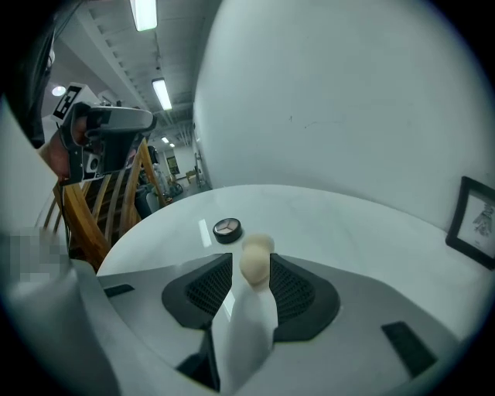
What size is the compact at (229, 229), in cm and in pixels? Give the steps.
Real span: about 4.4 cm
Edges: (214, 235), (241, 226)
Apparent span = sqrt((241 - 214)^2 + (235 - 226)^2) = 28 px
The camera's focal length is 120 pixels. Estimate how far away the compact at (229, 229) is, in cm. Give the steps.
Depth = focal length * real span / apparent span = 120 * 4.4 / 28 = 18.9 cm
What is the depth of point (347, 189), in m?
0.244
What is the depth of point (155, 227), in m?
0.261
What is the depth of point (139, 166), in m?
1.754
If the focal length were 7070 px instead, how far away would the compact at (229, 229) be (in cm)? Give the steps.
Depth = focal length * real span / apparent span = 7070 * 4.4 / 28 = 1111.0 cm
